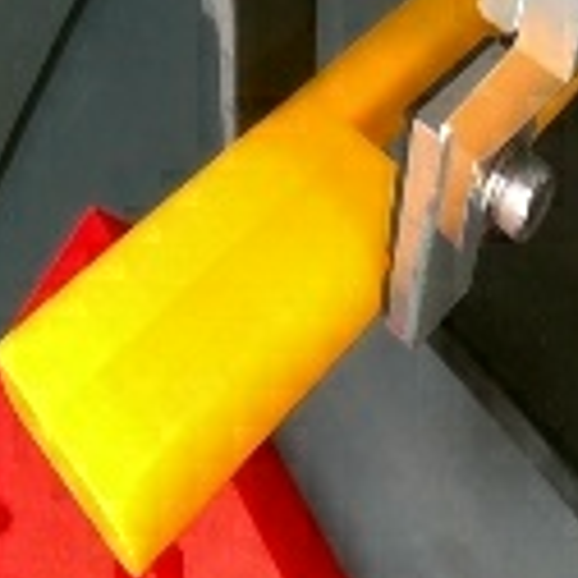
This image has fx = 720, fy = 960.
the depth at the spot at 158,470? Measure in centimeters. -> 11.8
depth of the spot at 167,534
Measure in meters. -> 0.123
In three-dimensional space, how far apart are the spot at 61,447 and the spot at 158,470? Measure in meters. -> 0.016
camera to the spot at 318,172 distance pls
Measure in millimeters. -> 152
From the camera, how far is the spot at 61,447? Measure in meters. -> 0.118
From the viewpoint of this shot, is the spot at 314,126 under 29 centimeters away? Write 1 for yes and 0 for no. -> 1
